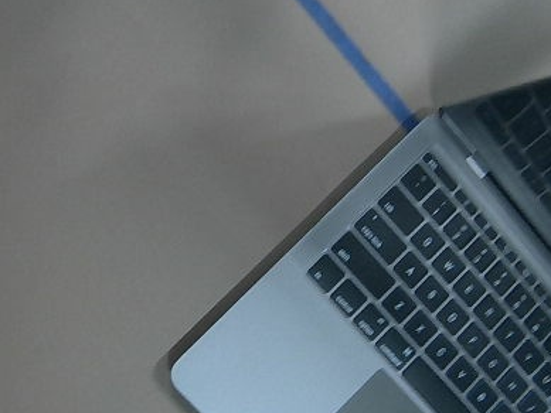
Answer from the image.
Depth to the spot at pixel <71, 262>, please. 335 mm
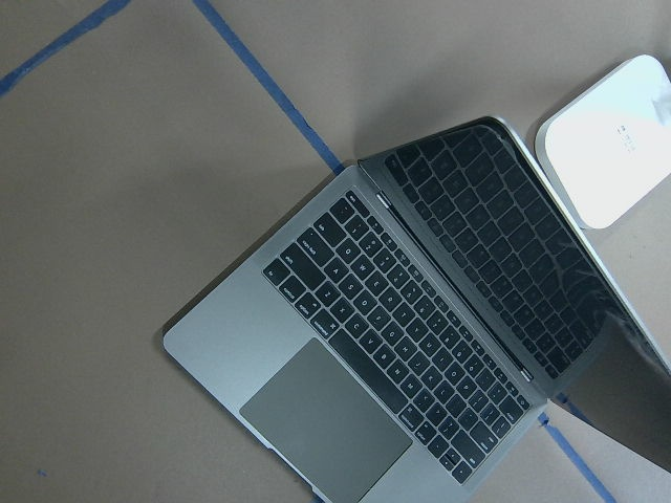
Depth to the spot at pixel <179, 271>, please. 379 mm
